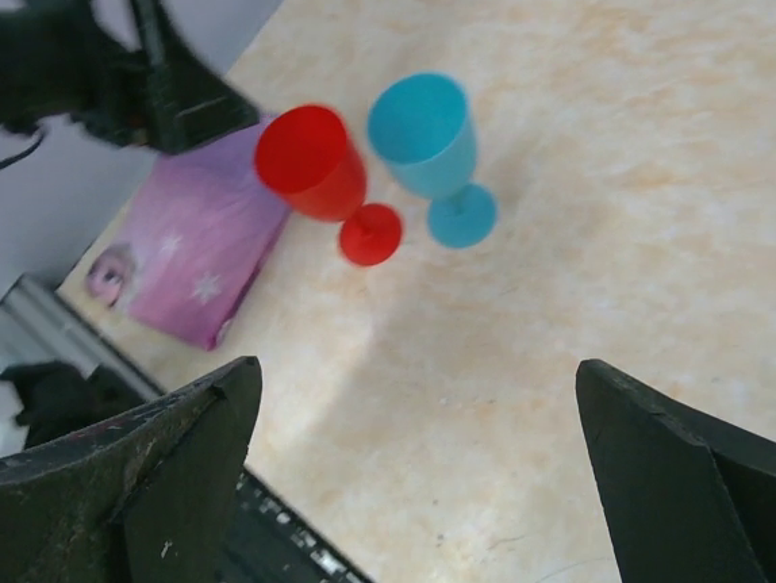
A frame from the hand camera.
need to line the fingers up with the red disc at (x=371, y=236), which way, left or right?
Looks like left.
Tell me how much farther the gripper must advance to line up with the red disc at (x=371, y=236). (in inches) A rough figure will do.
The red disc at (x=371, y=236): 13 inches.
